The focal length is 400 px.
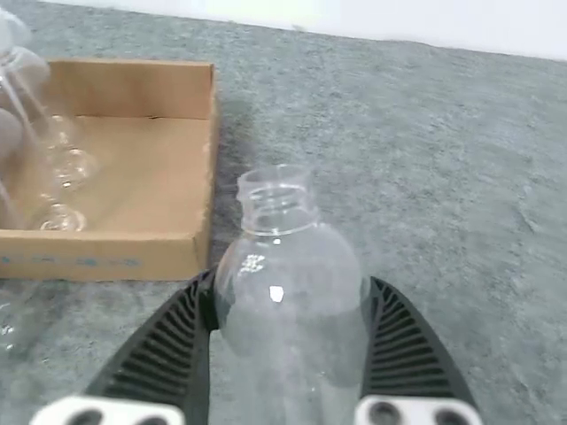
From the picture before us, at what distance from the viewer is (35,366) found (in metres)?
0.22

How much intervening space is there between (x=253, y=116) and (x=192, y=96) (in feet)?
0.17

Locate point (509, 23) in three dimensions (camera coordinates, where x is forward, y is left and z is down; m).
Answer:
(0.432, -0.237, -0.206)

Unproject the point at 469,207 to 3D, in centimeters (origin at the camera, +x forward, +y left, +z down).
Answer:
(29.0, -12.9, -0.4)

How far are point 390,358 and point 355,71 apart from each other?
0.33 metres

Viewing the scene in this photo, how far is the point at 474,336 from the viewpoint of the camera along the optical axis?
0.24 m

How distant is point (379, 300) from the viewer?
0.11m

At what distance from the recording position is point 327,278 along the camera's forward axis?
0.11 metres

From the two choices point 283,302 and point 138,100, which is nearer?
point 283,302

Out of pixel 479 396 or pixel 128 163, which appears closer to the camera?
pixel 479 396

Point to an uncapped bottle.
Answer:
[285,258]

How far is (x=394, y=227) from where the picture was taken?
0.904 feet

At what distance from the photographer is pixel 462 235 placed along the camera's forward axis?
27.5 cm

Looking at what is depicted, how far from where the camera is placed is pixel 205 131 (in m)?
0.33

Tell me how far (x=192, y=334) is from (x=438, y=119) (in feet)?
1.01

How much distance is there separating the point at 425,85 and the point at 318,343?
0.33 meters

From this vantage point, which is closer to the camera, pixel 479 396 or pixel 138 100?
pixel 479 396

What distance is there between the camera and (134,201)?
0.28 m
